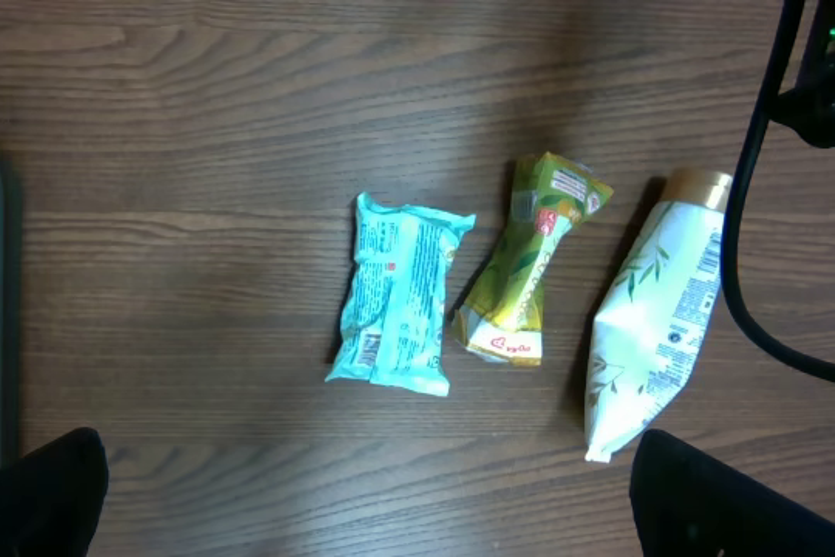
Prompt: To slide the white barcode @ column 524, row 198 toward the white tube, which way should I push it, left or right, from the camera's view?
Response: right

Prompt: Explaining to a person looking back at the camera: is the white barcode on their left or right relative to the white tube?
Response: right

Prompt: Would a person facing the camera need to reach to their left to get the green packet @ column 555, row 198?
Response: yes

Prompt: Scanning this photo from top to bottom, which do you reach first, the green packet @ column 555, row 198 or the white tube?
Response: the green packet

